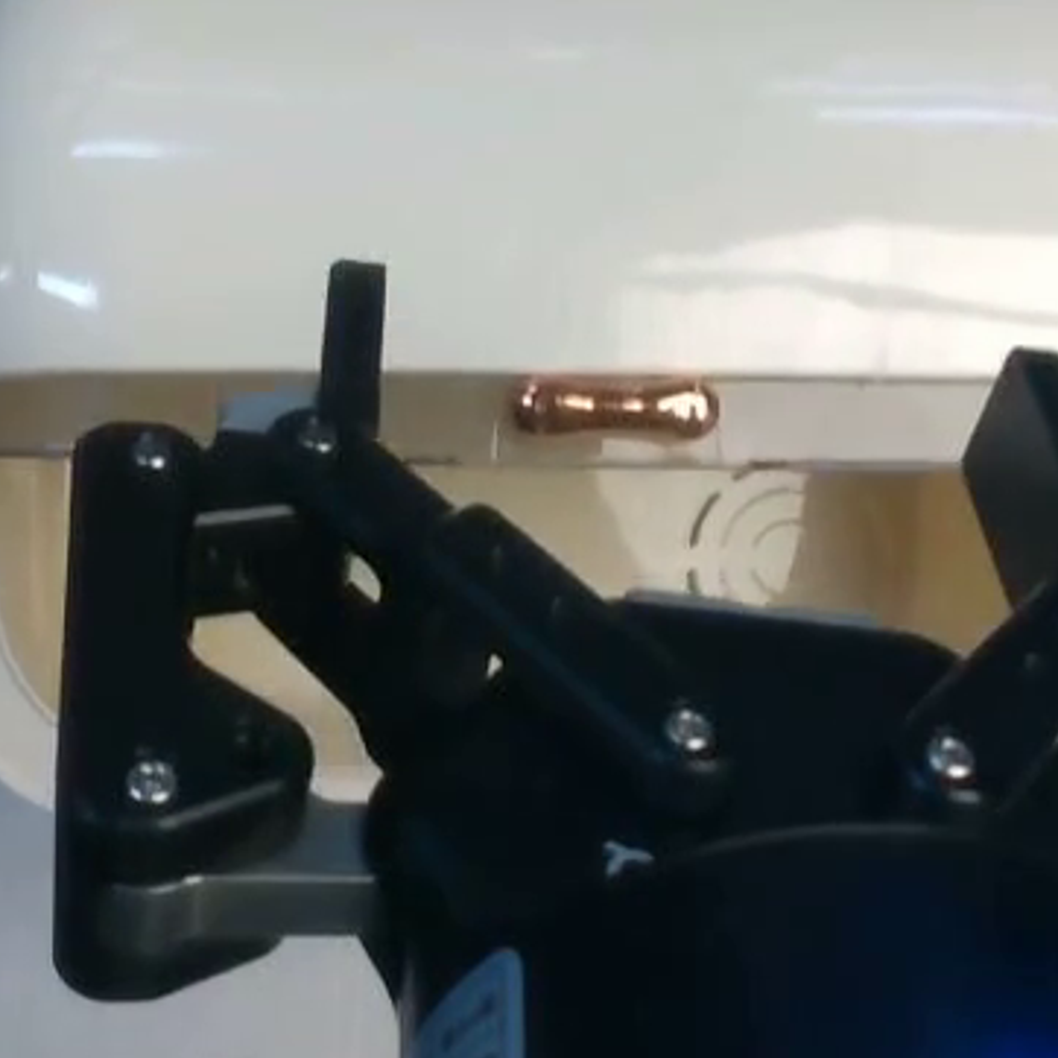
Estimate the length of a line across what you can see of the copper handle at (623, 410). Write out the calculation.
Actual span ~ 4.3 cm
Opposite edges: (512, 410), (717, 410)
Span in the image = 717 - 512 = 205 px
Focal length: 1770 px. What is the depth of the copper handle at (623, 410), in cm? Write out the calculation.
Depth = focal length * actual span / span in the image = 1770 * 4.3 / 205 = 37.1 cm
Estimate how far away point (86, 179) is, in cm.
38.3
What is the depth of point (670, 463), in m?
0.373
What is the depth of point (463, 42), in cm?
38.8
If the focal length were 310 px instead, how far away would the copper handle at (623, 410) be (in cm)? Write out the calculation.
Depth = focal length * actual span / span in the image = 310 * 4.3 / 205 = 6.5 cm
